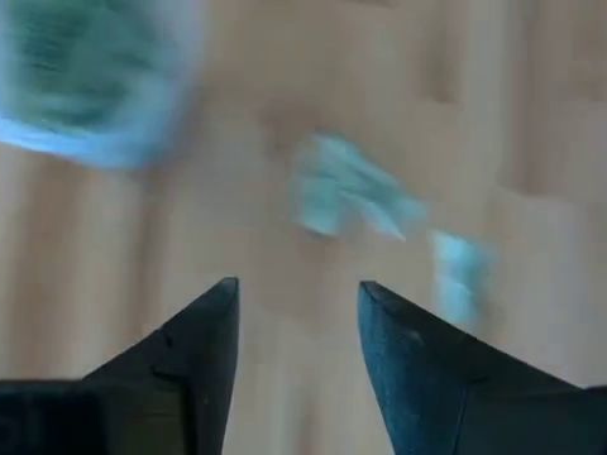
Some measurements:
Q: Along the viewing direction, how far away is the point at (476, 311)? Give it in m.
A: It's roughly 0.262 m from the lens.
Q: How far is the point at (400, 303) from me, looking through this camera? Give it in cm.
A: Looks like 9.3 cm.
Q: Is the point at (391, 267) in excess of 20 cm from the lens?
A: Yes
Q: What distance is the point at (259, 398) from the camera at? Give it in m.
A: Estimated at 0.235 m.
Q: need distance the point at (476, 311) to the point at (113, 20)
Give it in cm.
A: Somewhere around 25.7 cm.
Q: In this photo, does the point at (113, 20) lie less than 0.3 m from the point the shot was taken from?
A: Yes
